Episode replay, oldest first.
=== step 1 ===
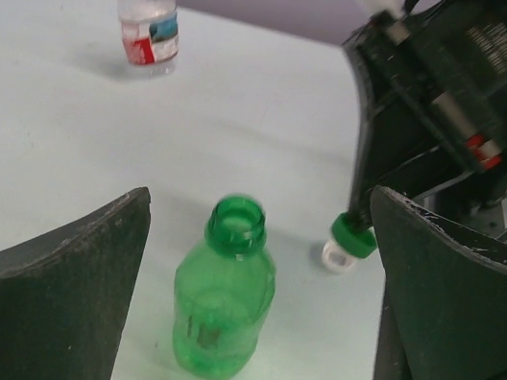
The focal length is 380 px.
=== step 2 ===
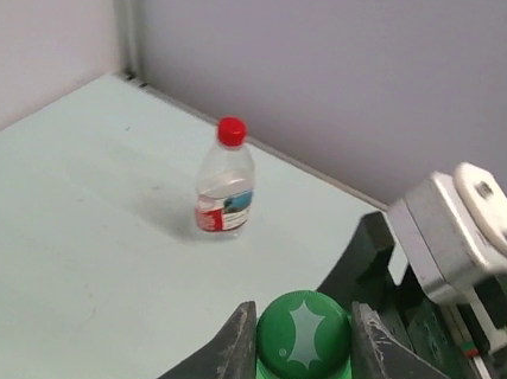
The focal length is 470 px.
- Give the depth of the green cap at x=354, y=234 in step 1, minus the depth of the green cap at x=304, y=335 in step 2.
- 11.5cm
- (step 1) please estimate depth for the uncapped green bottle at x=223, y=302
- 20.0cm
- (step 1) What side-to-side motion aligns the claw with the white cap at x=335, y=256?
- right 6.8cm
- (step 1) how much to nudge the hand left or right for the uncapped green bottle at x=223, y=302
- left 2.0cm
